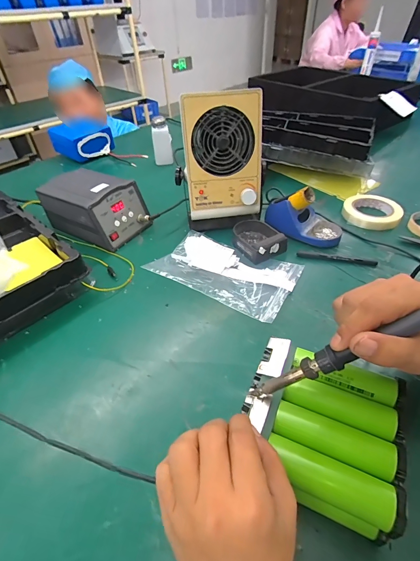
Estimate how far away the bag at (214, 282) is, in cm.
52.9
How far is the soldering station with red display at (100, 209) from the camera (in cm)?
64.6
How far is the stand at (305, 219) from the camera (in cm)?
60.5
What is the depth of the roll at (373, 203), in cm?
66.0
